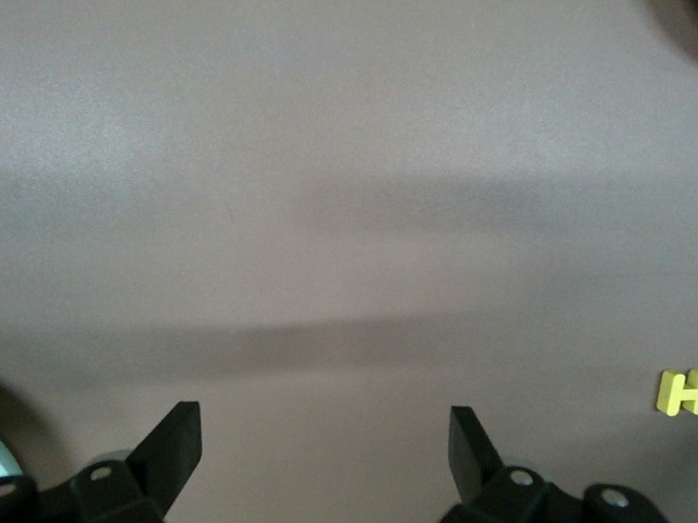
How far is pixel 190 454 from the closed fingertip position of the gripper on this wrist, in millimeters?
50

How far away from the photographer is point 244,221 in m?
0.23

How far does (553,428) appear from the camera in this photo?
0.29 m

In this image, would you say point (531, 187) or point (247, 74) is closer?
point (247, 74)

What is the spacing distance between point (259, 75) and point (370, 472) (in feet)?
0.82

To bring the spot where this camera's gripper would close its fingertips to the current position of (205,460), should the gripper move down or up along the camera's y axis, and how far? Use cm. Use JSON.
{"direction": "down", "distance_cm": 5.8}

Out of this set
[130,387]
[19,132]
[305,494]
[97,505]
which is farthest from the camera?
[305,494]

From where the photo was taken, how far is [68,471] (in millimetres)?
250

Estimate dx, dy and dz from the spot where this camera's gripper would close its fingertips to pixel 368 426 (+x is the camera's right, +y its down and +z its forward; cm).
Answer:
(2.0, 4.0, 10.5)

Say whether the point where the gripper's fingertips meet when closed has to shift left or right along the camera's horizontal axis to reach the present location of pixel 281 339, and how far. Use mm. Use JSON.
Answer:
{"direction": "left", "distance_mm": 31}

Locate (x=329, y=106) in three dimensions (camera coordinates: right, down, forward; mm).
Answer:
(-12, -86, 226)

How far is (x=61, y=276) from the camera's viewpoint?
0.23 m

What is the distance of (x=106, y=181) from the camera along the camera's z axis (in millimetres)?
220

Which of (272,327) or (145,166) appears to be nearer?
(145,166)

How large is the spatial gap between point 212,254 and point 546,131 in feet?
0.67

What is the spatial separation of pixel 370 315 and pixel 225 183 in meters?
0.11

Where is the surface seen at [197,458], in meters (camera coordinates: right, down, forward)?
(-0.055, 0.068, 0.149)

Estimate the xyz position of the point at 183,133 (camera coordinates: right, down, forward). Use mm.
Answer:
(-88, -69, 220)

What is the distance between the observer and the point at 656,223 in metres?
0.27

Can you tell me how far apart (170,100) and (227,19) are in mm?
50

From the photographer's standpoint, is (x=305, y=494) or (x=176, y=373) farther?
(x=305, y=494)

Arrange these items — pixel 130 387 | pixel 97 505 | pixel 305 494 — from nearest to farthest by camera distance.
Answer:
pixel 97 505, pixel 130 387, pixel 305 494

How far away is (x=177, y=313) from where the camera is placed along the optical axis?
239 millimetres

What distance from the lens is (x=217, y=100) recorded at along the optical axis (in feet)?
0.72

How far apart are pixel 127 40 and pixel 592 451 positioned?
0.38 m

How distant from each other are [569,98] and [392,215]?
12.3 cm

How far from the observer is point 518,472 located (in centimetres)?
10.6
